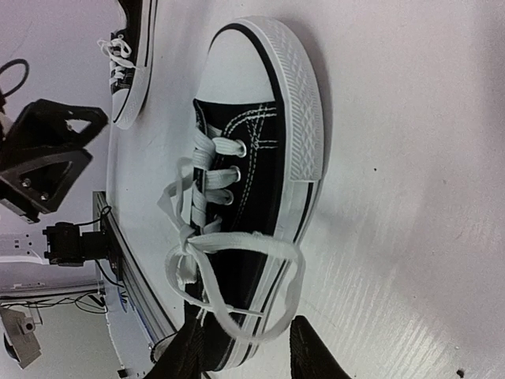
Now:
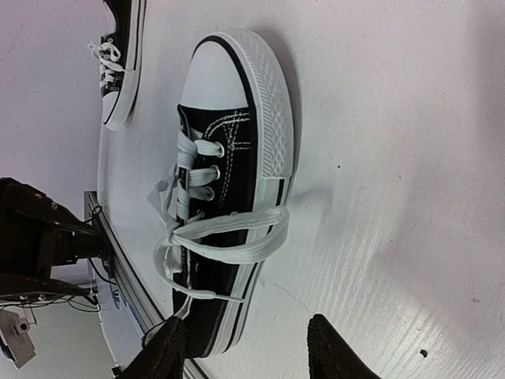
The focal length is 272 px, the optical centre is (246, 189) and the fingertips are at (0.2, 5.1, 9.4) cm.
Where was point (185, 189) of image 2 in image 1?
[201, 192]
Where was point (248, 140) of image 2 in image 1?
[274, 138]
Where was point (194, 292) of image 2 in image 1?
[209, 305]
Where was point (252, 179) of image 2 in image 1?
[278, 182]
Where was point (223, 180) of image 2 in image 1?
[245, 183]
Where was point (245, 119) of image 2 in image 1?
[272, 114]
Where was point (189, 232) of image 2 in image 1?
[206, 241]
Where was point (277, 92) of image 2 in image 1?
[306, 85]
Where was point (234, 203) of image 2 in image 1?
[257, 208]
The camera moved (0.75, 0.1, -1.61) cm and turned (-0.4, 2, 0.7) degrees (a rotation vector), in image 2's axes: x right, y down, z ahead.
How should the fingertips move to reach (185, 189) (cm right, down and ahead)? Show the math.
Match in image 1: (201, 192)
Lens distortion: small
Corrected for the turn = (201, 192) rotated by (0.4, -2, -0.7) degrees = (191, 191)
Parallax in x = 191 - 185 = 6 px, too small to triangulate
Depth ≈ 16.1 cm
Right of the camera = (x - centre x) · depth / focal length = (185 - 246) · 16.1 / 272 = -3.6 cm
Down from the camera = (y - centre y) · depth / focal length = (189 - 189) · 16.1 / 272 = 0.0 cm
Offset = (right, down, depth) - fingertips = (-3.6, 0.0, 16.1) - (0.2, 5.1, 9.4) = (-3.8, -5.1, 6.7) cm
Would closing now pinch that exact spot? no
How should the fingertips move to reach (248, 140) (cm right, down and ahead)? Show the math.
Match in image 1: (274, 138)
Lens distortion: small
Corrected for the turn = (274, 138) rotated by (0.4, -2, -0.7) degrees = (264, 136)
Parallax in x = 264 - 248 = 16 px
Pixels from centre = 264 - 246 = 18 px
Depth = (focal length · move right - pixels from centre · move ahead) / parallax = (272 · 0.75 - 18 · (-1.61)) / 16 = (204 - (-28.98)) / 16 = 232.98 / 16 = 14.6 cm
Right of the camera = (x - centre x) · depth / focal length = (248 - 246) · 14.6 / 272 = 0.1 cm
Down from the camera = (y - centre y) · depth / focal length = (140 - 189) · 14.6 / 272 = -2.6 cm
Offset = (right, down, depth) - fingertips = (0.1, -2.6, 14.6) - (0.2, 5.1, 9.4) = (-0.1, -7.7, 5.2) cm
Would closing now pinch that exact spot? no
